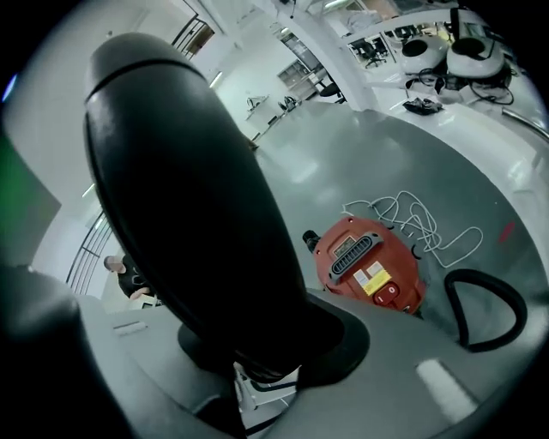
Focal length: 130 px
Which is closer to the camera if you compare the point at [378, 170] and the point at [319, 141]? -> the point at [378, 170]
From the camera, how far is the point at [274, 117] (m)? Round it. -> 3.6 m
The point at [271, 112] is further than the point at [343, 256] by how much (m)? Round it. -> 3.2 m
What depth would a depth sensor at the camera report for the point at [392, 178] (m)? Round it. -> 0.6 m
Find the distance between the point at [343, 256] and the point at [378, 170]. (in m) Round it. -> 0.8 m
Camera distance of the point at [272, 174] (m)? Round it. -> 1.9 m
